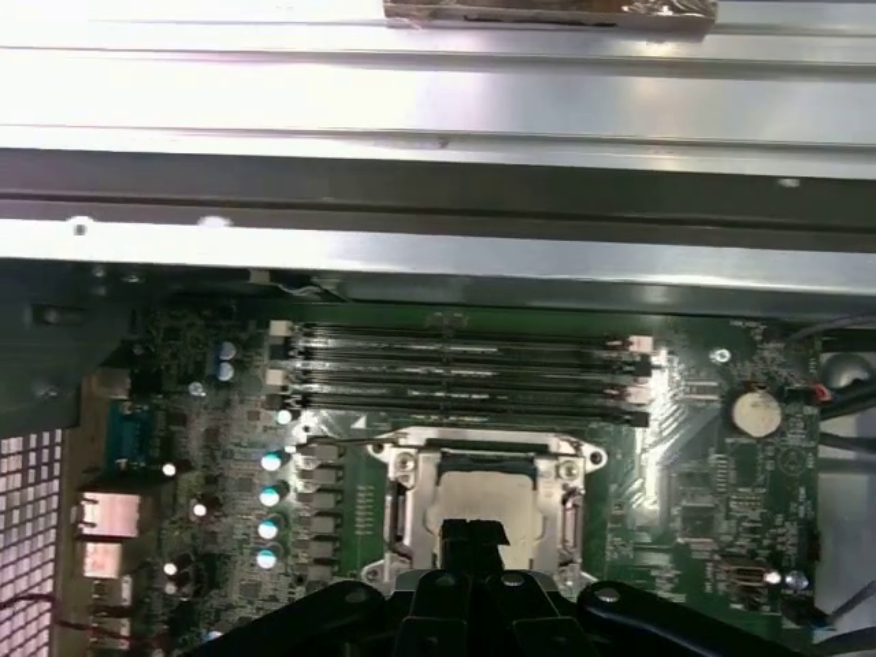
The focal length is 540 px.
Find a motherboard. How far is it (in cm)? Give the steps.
Location: (299, 441)
Endpoints: (103, 477), (814, 468)
Apparent span = √((814 - 103)² + (477 - 468)²) = 711 px
Physical span ≈ 30.7 cm
Distance = focal length × physical span / apparent span = 540 × 30.7 / 711 = 23.3 cm
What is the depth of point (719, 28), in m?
0.262
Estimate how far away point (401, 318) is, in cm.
24.1
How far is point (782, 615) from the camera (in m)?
0.233
